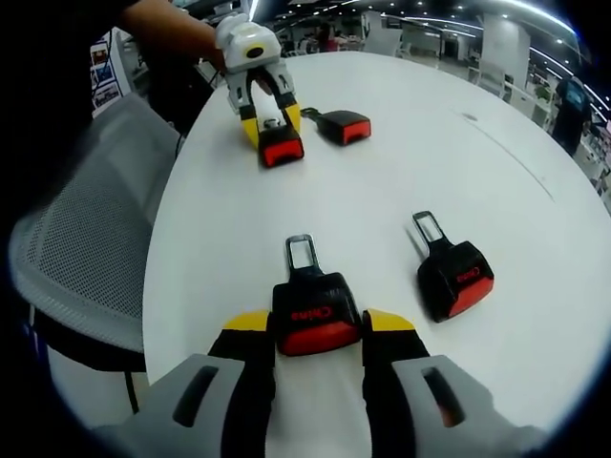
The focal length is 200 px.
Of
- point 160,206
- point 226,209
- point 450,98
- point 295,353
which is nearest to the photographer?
point 295,353

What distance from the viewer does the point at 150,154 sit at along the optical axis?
0.939ft

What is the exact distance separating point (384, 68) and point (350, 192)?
2.569 feet

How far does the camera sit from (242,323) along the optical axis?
0.086 m

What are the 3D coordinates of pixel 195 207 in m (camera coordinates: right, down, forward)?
(-0.144, -0.022, 0.220)

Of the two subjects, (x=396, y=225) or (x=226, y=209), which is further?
(x=226, y=209)

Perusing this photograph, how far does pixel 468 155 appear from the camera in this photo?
0.226 m

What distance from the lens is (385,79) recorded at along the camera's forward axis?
0.505 meters

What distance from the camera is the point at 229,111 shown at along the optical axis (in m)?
0.449

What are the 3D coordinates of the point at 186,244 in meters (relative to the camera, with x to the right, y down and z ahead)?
(-0.133, 0.020, 0.185)

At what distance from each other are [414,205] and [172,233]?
269 millimetres

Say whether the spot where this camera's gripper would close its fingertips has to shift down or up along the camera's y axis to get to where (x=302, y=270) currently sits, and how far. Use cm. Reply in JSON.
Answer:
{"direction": "up", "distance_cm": 3.0}

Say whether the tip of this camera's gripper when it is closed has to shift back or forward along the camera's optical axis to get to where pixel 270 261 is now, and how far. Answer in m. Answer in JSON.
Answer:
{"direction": "forward", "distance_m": 0.037}

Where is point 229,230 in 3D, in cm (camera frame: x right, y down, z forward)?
(-8.2, 0.5, 18.9)

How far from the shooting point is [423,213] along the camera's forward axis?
167 millimetres

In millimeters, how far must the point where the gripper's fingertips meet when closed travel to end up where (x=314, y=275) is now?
30

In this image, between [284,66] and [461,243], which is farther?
[284,66]

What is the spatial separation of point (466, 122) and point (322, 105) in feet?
1.068

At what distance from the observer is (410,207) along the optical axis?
7.03 inches

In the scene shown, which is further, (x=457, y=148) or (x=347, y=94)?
(x=347, y=94)

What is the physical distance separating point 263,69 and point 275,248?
0.257 meters

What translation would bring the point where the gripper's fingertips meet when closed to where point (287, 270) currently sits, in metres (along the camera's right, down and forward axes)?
(-0.023, -0.026, 0.030)

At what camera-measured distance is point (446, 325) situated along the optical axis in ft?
0.357

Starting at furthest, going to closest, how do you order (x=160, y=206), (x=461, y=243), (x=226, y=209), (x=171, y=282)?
1. (x=160, y=206)
2. (x=226, y=209)
3. (x=171, y=282)
4. (x=461, y=243)

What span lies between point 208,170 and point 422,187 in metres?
0.288

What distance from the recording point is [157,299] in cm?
14.7

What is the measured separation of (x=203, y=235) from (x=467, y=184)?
1.011 ft
